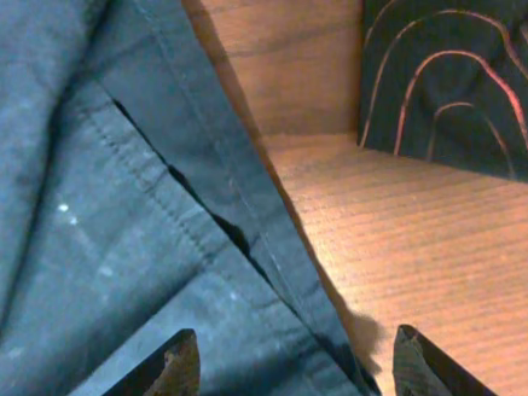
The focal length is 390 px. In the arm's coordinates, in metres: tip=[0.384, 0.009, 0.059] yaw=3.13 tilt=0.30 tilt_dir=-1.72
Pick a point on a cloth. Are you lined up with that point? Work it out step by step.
Cloth: pixel (57, 217)
Spot straight below the gripper: (287, 276)
Gap right in the picture ≈ -0.094 m
Gap up in the picture ≈ 0.024 m
Picture right, in the arm's axes = (cos(yaw), sin(yaw)) = (cos(3.13), sin(3.13)) = (-1.000, 0.012)
Picture up, in the arm's axes = (-sin(yaw), cos(yaw)) = (-0.012, -1.000)
Move = gap right × picture right + gap up × picture up = -0.094 × (-1.000, 0.012) + 0.024 × (-0.012, -1.000) = (0.094, -0.025) m
Target = tip + move = (0.384, 0.009) + (0.094, -0.025) = (0.478, -0.016) m
Distance to move = √(0.094² + (-0.025)²) = 0.097 m
Lined up (within 0.02 m)? 0.097 ≥ 0.02, so no
